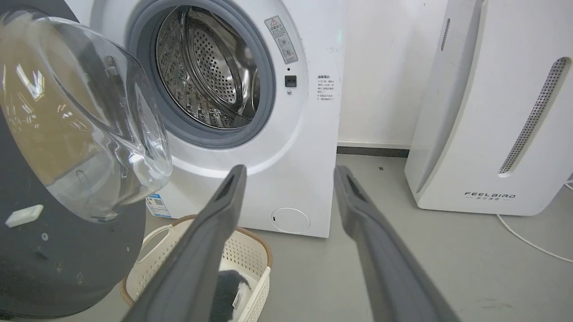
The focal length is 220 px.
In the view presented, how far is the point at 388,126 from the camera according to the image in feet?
3.089

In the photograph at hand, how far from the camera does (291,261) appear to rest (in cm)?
62.6

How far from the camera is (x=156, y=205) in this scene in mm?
718

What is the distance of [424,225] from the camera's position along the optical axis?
0.697 metres

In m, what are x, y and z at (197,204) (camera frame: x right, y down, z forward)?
(-0.268, 0.141, 0.666)

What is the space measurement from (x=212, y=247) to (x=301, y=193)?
500mm

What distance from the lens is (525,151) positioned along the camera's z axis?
540mm

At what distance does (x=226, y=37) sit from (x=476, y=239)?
102.1 centimetres

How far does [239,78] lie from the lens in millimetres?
826

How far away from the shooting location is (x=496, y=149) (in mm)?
554

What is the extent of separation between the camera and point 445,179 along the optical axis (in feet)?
2.114

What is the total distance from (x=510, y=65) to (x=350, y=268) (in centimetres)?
60.5

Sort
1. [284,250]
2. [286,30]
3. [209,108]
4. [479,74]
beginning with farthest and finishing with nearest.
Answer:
[209,108] → [284,250] → [479,74] → [286,30]

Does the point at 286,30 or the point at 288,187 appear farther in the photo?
the point at 288,187

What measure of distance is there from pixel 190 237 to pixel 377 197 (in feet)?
2.760

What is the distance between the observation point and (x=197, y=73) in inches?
31.95

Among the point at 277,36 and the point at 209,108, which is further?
the point at 209,108

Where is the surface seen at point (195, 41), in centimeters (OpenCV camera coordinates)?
(-31.6, -40.8, 76.4)

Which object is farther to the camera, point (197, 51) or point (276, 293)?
point (197, 51)

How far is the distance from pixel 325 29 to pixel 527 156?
0.632 metres

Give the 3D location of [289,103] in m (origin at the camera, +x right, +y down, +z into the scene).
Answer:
(0.009, -0.112, 0.452)

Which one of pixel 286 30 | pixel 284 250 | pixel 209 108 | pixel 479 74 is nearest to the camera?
pixel 286 30

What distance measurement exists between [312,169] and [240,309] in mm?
319
